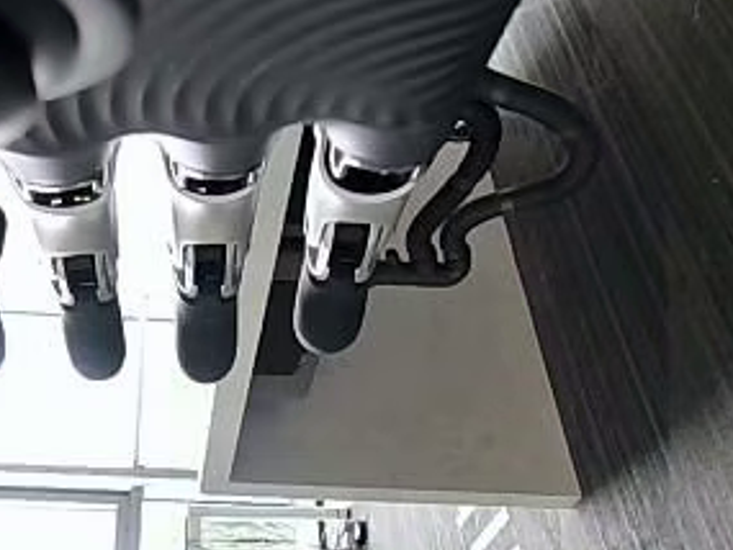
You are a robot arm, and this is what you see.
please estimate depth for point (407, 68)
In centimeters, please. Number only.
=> 9.6
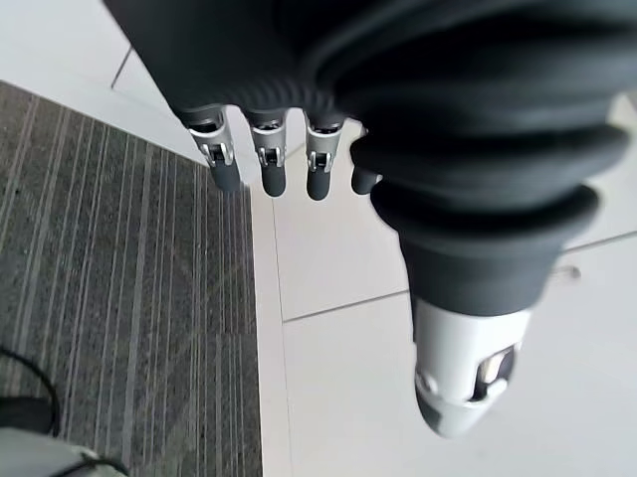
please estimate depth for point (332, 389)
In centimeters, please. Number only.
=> 57.0
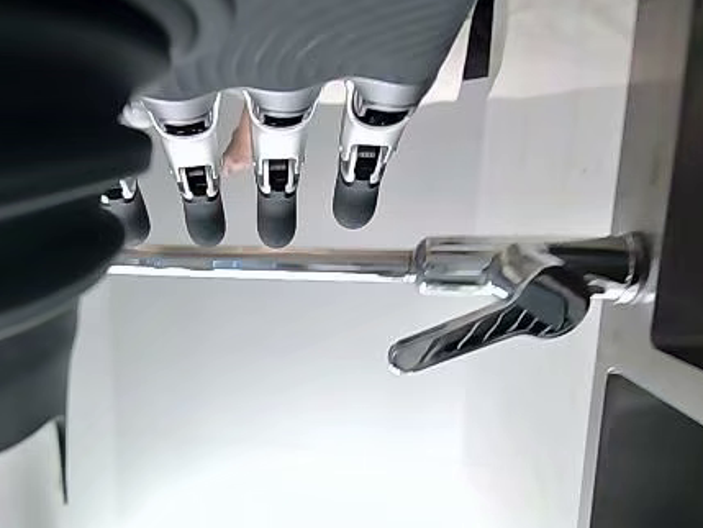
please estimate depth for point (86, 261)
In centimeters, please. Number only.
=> 5.8
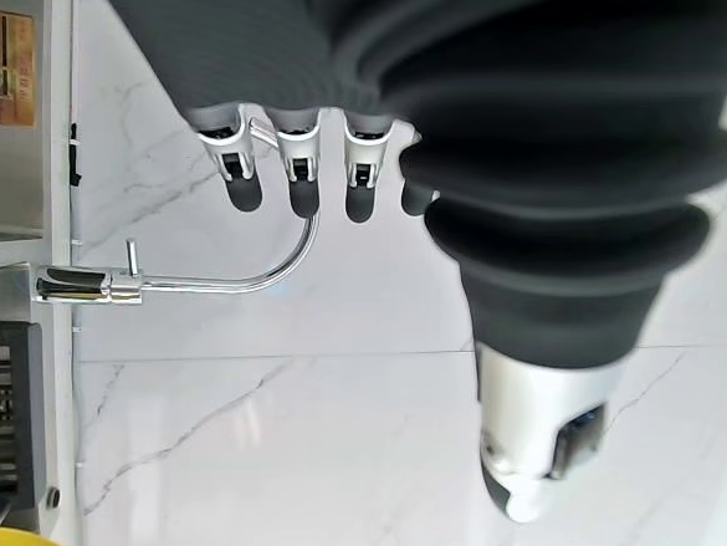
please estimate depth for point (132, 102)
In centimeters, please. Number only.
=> 53.2
